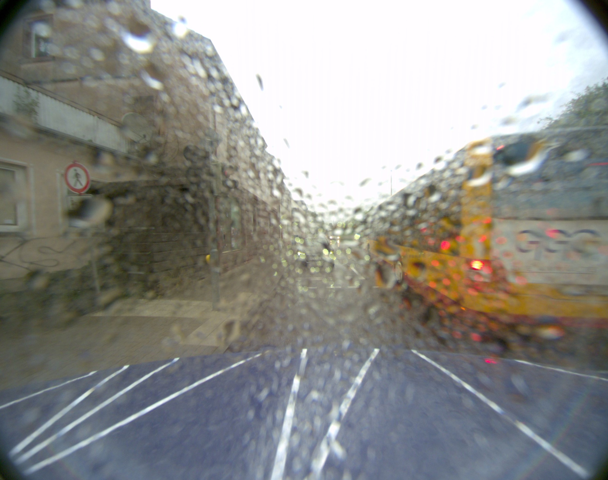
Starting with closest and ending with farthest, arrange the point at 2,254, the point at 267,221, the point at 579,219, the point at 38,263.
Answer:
the point at 579,219 → the point at 2,254 → the point at 38,263 → the point at 267,221

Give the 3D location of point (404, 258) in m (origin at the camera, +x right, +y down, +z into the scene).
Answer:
(2.49, 0.41, 5.37)

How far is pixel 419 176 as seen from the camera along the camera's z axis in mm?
4262

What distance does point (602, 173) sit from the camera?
2.03 metres

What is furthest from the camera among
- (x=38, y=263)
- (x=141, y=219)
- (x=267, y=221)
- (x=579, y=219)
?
(x=267, y=221)

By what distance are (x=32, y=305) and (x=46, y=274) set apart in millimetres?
642

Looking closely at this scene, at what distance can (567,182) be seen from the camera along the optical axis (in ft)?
6.81

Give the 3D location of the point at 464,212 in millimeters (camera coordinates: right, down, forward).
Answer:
(2043, -383, 2737)

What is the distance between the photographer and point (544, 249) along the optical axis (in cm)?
212

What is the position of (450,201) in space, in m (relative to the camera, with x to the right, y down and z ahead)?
(2.05, -0.58, 3.03)

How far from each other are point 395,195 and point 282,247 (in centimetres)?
1363

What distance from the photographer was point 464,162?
2.78m

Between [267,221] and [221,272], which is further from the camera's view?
[267,221]

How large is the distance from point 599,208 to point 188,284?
7.34 meters

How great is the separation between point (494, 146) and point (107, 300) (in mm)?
7199

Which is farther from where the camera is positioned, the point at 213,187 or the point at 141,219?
the point at 141,219

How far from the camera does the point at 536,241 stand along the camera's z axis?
7.01 ft

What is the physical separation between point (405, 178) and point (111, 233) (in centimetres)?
766

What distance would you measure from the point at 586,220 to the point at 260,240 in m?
12.4

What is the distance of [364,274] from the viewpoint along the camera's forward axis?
6797mm

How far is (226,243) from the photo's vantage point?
8933 millimetres

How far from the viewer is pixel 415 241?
4533mm

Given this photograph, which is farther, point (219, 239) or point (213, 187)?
point (219, 239)
